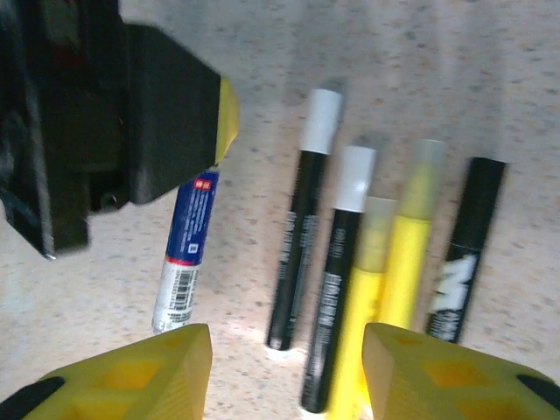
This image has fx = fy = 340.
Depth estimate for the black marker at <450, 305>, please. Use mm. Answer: 146 millimetres
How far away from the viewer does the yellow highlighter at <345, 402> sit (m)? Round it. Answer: 0.17 metres
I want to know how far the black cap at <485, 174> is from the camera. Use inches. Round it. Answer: 6 inches
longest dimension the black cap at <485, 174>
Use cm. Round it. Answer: 4 centimetres
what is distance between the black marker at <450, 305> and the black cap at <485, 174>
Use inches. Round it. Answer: 2 inches
